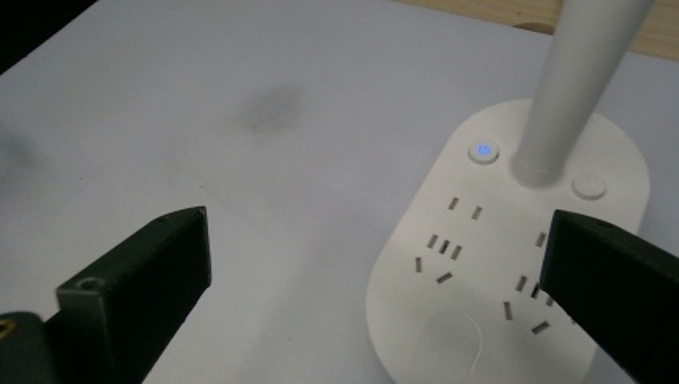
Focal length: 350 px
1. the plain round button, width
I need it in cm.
About 1.3 cm
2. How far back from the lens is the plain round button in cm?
About 16.4 cm
